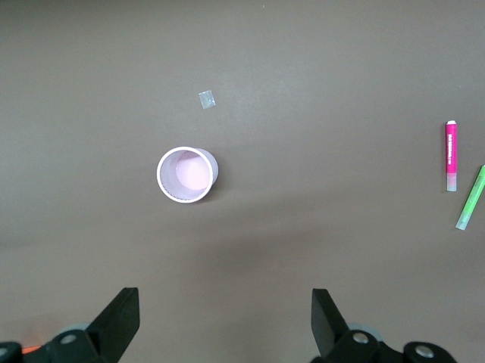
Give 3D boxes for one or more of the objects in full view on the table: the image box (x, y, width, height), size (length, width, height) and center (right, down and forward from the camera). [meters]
- white cup: [157, 147, 61, 56]; [0.093, 0.088, 0.098]; [-0.088, -0.014, 0.512] m

